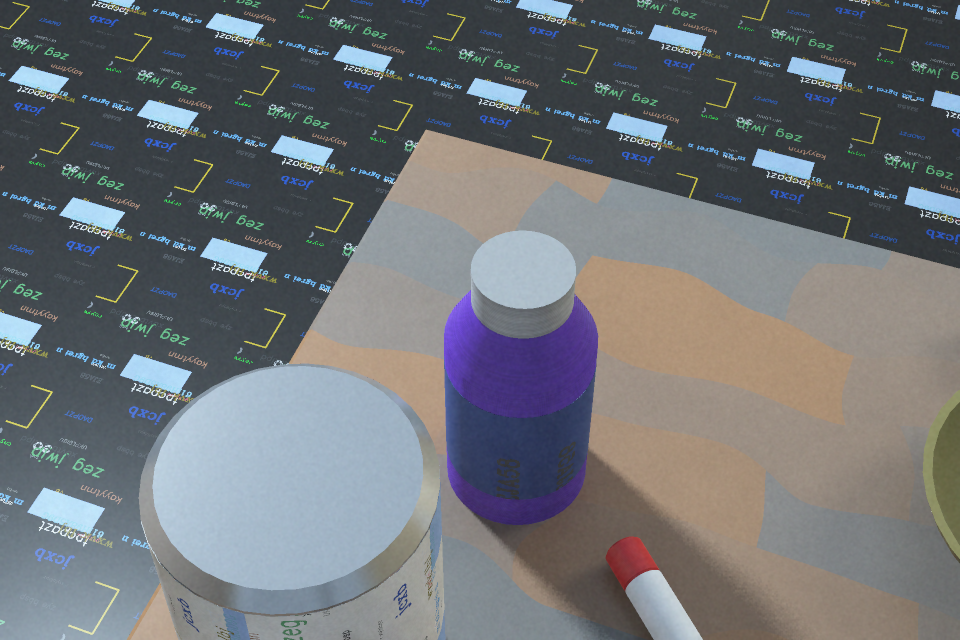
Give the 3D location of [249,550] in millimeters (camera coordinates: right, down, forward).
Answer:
(-54, 54, 351)

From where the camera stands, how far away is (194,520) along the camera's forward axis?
0.356m

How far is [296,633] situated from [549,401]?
0.383 ft

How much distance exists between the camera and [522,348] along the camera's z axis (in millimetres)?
427

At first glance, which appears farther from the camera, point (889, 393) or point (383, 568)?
point (889, 393)

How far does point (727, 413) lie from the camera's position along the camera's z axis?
0.514 metres

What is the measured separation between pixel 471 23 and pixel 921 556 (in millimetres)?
1360

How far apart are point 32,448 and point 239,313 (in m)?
0.237

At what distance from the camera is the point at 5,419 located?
4.550ft

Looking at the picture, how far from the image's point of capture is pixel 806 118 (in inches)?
65.16

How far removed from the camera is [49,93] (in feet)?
5.510

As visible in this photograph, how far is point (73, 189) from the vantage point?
1.581 meters

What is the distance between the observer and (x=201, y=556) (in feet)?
1.149

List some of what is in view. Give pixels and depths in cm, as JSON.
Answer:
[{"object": "bottle", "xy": [519, 381], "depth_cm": 43.1}]

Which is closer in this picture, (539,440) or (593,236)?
(539,440)

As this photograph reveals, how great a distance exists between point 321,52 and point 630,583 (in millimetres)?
1345

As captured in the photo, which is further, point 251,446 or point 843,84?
point 843,84

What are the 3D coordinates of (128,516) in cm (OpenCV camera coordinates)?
(-31.0, 17.3, 131.9)
